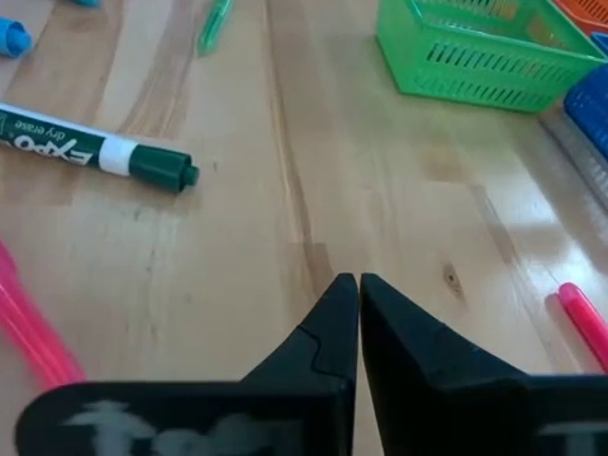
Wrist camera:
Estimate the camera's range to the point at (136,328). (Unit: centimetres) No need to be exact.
Depth: 15 centimetres.
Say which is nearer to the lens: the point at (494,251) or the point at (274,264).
The point at (274,264) is nearer.
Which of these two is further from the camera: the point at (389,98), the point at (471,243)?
The point at (389,98), it's more distant.
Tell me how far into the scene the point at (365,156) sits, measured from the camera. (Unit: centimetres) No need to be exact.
Looks like 24 centimetres.
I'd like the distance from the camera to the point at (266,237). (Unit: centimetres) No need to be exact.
Looks like 19 centimetres.
